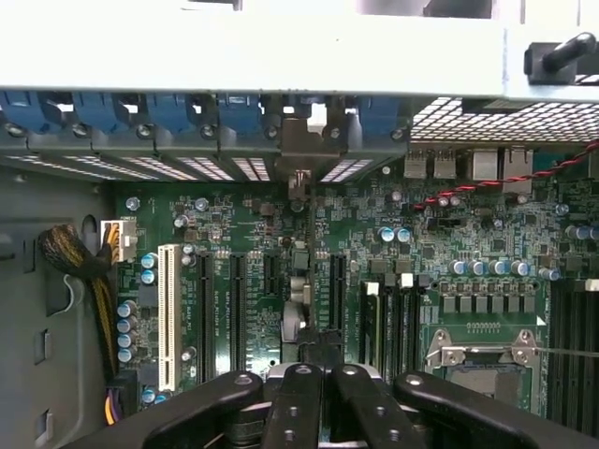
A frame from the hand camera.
As far as I can tell, the spot at <156, 65> is 76 mm from the camera.
From the camera's viewpoint, the closer of the spot at <365, 271> and the spot at <460, 35> is the spot at <460, 35>.
The z-distance from the camera to the spot at <169, 256> is 214 mm.
Relative to the camera, the spot at <525, 145> sits at a depth of 201 mm.
